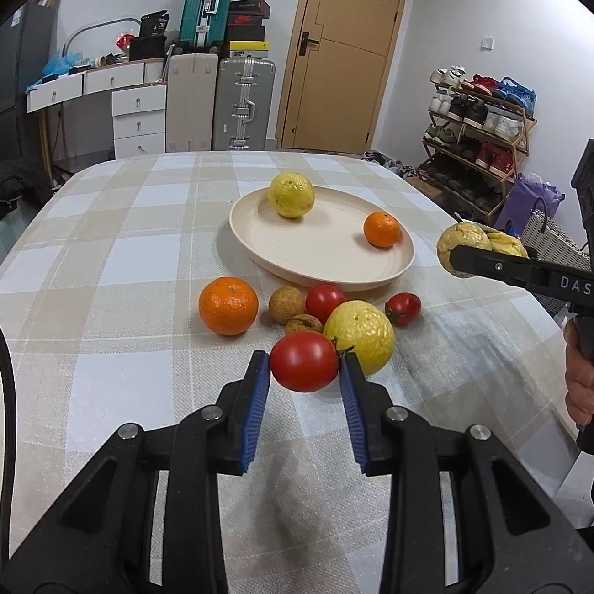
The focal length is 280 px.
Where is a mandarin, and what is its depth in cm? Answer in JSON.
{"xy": [383, 230], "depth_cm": 34.2}
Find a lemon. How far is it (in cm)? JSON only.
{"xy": [291, 194], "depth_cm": 34.1}
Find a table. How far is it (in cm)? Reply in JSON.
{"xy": [83, 283], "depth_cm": 22.9}
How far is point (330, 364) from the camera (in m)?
0.122
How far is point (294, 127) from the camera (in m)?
2.198
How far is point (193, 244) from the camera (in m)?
0.308
